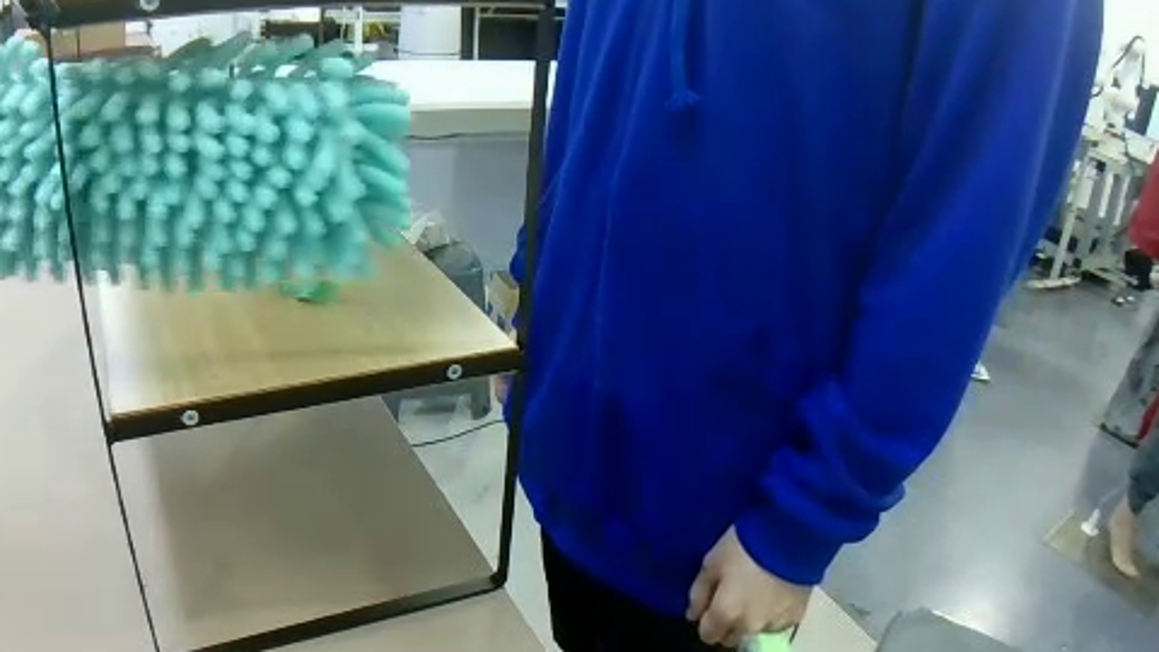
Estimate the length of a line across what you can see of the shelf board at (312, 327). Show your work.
Real size ≈ 20.0 cm
Endpoints: (100, 364), (469, 300)
Apparent size = √((469 − 100)² + (364 − 300)²) = 375 px
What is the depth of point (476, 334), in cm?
44.3
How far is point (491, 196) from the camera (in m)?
3.52
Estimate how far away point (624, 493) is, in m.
0.66
